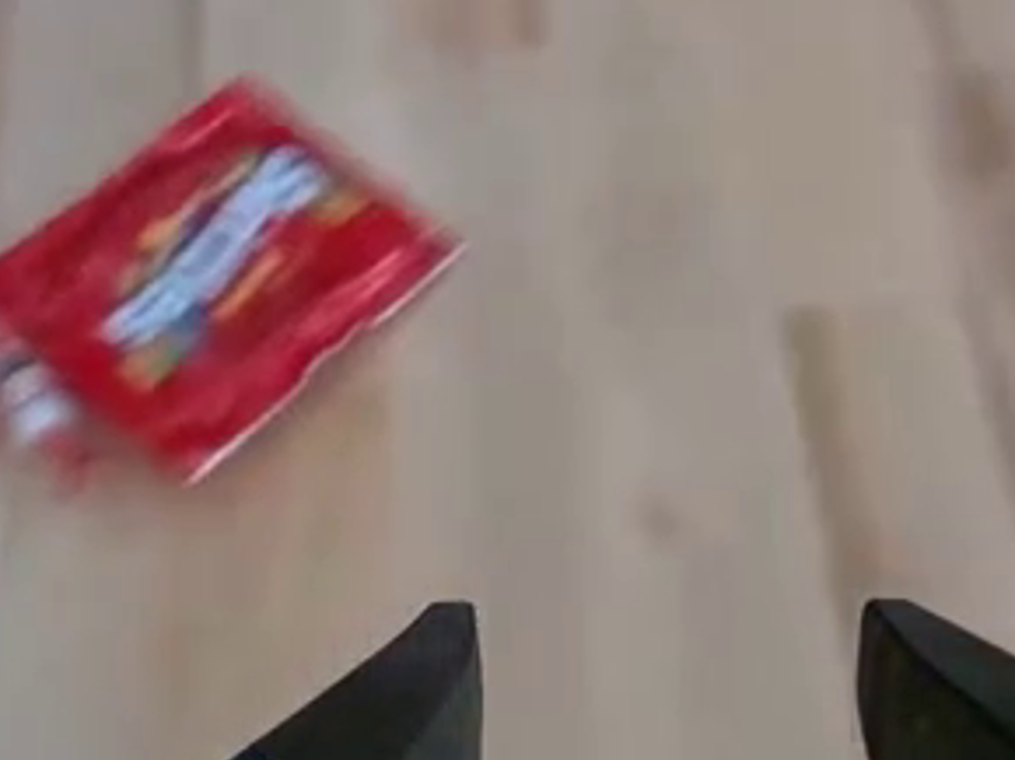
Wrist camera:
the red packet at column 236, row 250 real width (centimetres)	8.0
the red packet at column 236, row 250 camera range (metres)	0.248
